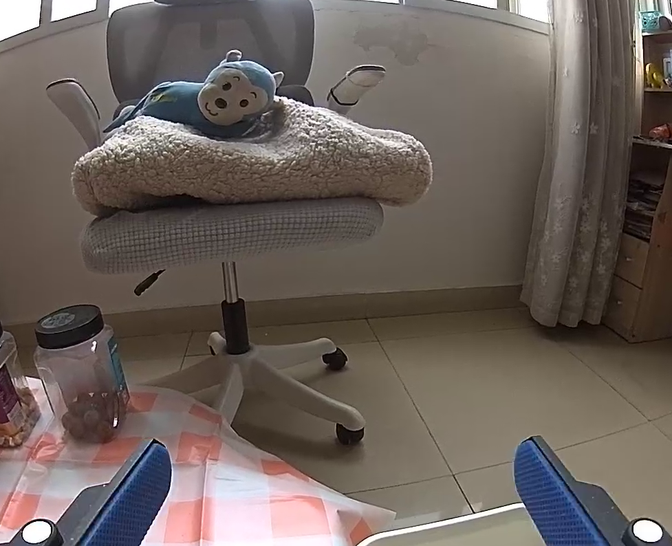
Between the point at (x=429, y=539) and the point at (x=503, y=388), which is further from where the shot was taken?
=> point at (x=503, y=388)
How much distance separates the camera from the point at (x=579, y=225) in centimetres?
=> 118.3
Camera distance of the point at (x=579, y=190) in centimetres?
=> 113.6
